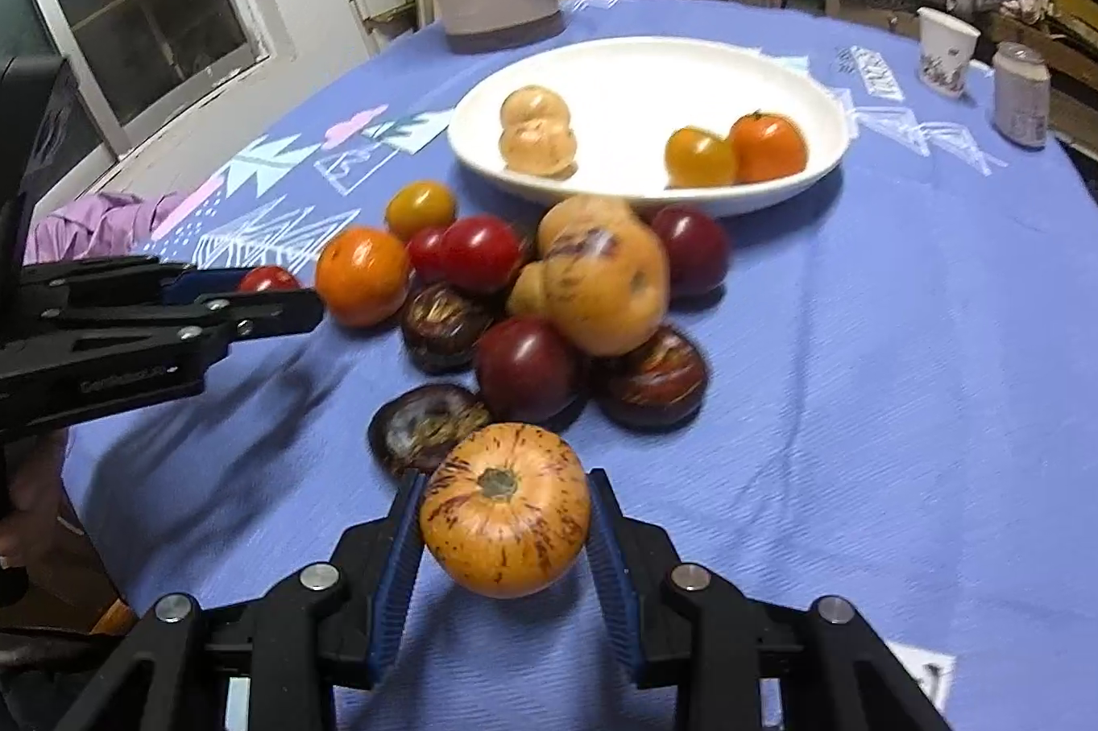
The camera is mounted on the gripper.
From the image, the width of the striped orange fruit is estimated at 4cm.
